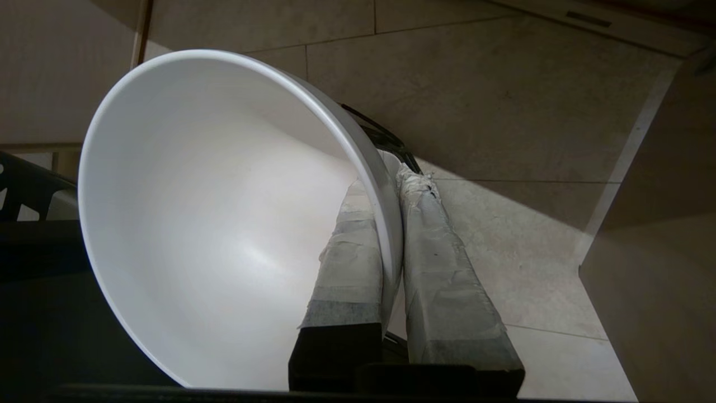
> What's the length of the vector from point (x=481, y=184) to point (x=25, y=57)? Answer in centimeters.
~113.4 cm
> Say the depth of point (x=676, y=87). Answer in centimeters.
~58.0 cm
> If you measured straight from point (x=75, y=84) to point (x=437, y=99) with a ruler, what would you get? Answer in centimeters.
~98.8 cm
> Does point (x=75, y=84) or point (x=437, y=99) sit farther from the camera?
point (x=75, y=84)
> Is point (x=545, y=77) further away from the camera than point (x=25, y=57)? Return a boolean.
false
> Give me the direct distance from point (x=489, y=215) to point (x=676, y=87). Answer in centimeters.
~38.2 cm
